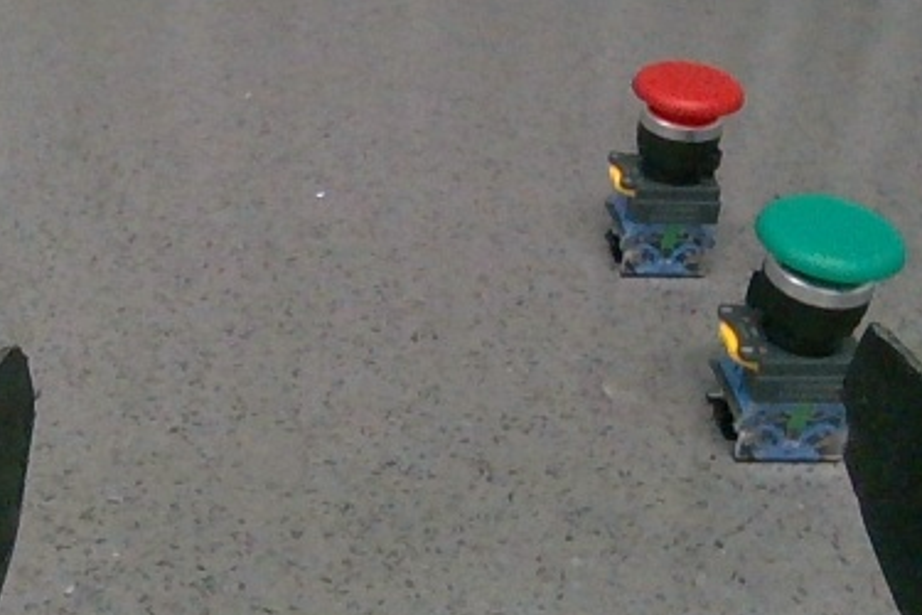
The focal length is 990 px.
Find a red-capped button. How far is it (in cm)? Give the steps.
Pixel: (684, 94)
Edges: (638, 94), (743, 94)
Span in the image = 743 - 638 = 105 px
Real span ~ 3.6 cm
Distance = focal length * real span / span in the image = 990 * 3.6 / 105 = 33.9 cm
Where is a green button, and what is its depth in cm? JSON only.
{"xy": [827, 237], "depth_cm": 26.6}
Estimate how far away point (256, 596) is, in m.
0.250
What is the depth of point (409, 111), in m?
0.497
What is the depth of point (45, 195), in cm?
42.4
